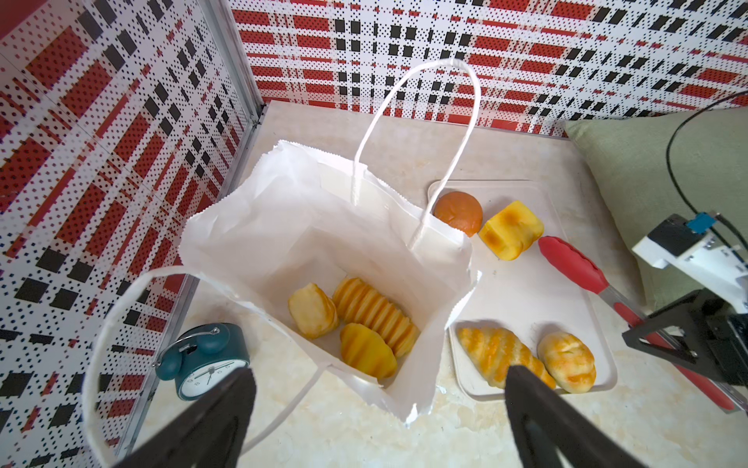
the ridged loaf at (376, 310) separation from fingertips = 319 millimeters
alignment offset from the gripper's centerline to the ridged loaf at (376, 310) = left: 1 millimeter; down: 199 millimeters
